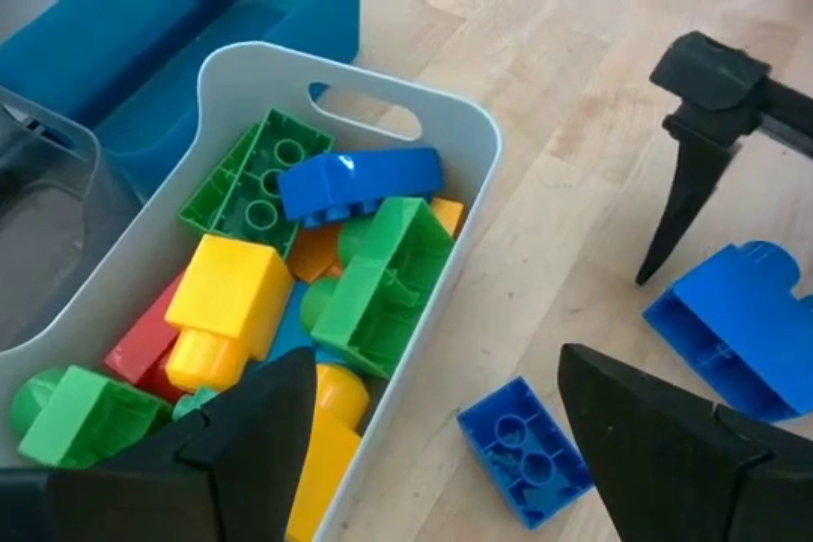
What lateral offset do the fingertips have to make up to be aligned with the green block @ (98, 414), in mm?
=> Left by 109 millimetres
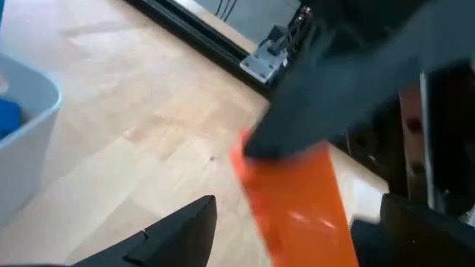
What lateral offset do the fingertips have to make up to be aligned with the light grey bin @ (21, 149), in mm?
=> Left by 133 millimetres
